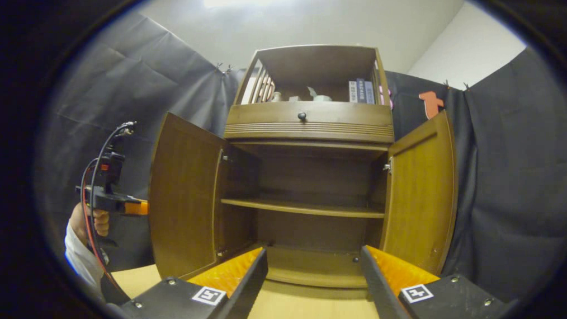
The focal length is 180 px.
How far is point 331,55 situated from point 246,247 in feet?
3.888

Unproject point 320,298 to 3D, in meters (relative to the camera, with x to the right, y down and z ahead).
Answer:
(0.099, 0.522, 0.421)

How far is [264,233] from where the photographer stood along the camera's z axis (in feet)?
2.883

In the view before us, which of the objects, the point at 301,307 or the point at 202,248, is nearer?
the point at 301,307

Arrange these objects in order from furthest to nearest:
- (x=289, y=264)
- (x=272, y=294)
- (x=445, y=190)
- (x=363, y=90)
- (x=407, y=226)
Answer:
(x=363, y=90)
(x=289, y=264)
(x=272, y=294)
(x=407, y=226)
(x=445, y=190)

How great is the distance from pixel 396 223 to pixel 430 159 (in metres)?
0.217

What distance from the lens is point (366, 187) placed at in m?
0.789

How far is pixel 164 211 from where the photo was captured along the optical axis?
1.200 ft

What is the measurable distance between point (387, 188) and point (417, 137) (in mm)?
230

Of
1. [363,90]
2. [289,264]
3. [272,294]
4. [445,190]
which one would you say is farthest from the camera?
[363,90]

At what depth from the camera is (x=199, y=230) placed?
0.480m

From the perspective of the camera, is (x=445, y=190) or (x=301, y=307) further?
(x=301, y=307)

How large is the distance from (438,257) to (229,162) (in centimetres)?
68.7

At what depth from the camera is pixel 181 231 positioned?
0.407 metres

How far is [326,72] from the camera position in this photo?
93.5 centimetres

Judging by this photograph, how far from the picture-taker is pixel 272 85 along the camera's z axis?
1.097 meters

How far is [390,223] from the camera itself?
383mm

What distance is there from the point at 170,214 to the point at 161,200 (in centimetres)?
5.0

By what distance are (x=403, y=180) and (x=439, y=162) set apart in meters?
0.165

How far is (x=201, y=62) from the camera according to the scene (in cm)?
106.8

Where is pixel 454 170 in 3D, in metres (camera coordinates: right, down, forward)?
(0.230, 0.010, 0.162)

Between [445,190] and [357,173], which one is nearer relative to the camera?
[445,190]

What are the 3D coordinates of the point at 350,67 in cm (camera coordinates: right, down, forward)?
(34.6, -59.9, 83.6)
